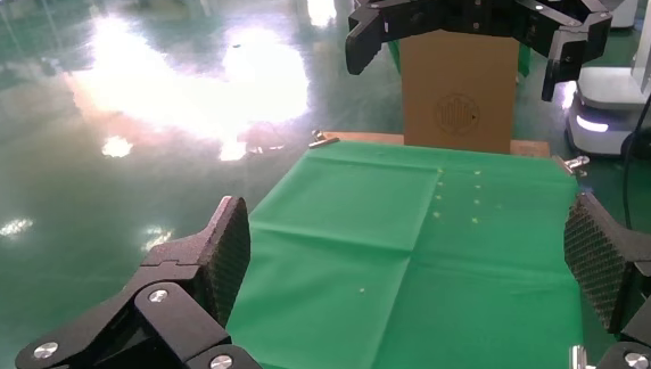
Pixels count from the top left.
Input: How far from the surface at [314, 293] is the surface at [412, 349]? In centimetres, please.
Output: Approx. 17.5 cm.
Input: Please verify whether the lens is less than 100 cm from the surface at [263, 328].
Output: Yes.
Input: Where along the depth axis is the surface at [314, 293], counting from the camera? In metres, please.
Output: Approx. 0.766 m.
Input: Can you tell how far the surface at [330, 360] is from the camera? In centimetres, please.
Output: Approx. 66.2 cm.
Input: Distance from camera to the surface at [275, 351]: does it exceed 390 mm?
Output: Yes.
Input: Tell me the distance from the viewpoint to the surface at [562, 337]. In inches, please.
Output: Approx. 26.5 in.
